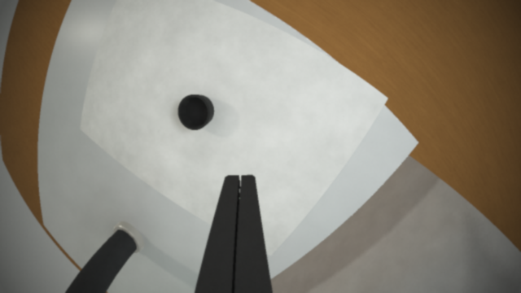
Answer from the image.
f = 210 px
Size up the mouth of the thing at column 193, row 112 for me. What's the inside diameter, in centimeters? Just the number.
4.6
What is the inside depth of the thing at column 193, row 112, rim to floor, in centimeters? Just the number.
1.9
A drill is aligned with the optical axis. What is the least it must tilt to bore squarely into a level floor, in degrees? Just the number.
19
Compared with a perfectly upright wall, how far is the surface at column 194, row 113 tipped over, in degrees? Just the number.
90
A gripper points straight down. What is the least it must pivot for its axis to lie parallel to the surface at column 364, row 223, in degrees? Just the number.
0
